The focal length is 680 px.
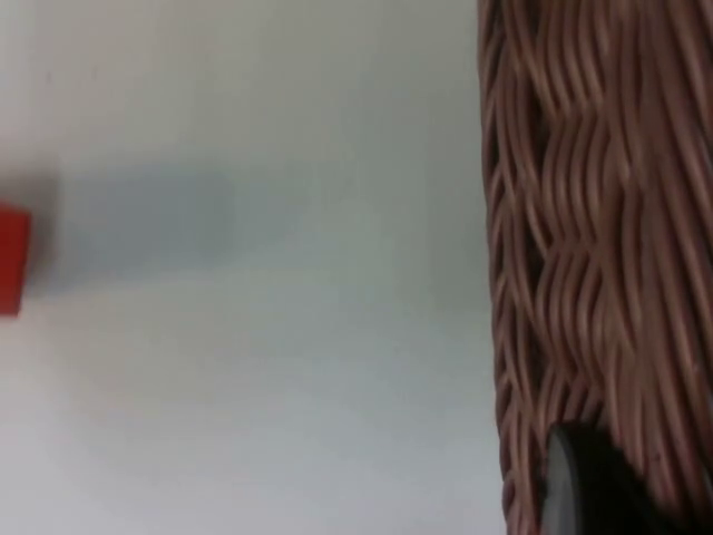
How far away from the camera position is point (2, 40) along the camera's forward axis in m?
0.199

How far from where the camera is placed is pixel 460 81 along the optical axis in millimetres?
278

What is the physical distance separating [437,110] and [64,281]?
6.01 inches

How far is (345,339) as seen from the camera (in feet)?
0.866

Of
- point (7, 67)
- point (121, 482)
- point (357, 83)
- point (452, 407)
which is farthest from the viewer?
point (452, 407)

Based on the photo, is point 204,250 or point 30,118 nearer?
point 30,118

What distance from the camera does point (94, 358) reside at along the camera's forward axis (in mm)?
220

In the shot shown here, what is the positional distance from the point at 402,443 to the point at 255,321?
0.276 feet

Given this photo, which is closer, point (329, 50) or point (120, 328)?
point (120, 328)

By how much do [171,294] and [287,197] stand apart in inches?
2.11

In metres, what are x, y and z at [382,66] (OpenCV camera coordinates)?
(0.008, -0.081, 0.260)

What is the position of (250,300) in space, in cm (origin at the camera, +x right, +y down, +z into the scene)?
(-3.9, 0.7, 24.3)

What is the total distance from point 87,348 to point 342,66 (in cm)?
13.3

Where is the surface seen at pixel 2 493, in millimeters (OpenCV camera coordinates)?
(-110, 65, 211)

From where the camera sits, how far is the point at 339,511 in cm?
27.0

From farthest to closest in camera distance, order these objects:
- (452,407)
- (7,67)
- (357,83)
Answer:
(452,407) → (357,83) → (7,67)

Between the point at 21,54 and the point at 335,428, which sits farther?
the point at 335,428

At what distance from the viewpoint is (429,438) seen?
0.945ft

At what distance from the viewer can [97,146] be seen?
0.214 meters

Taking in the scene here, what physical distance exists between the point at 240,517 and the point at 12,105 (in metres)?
0.156

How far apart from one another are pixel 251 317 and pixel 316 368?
34 mm

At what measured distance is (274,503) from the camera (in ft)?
0.838

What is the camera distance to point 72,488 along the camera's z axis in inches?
8.68
